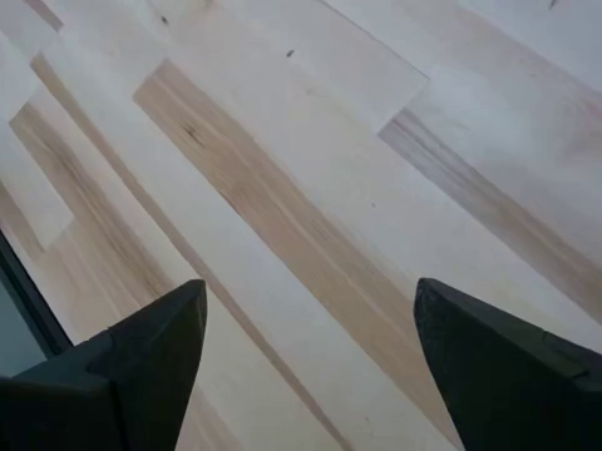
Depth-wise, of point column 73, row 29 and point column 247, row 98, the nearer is point column 247, row 98.
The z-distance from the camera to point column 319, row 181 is 24.3 cm.
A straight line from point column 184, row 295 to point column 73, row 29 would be 32.0 cm long.
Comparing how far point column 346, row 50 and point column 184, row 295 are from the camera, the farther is point column 346, row 50.
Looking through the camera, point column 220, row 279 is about 24.7 cm away.
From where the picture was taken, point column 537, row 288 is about 20.7 cm away.
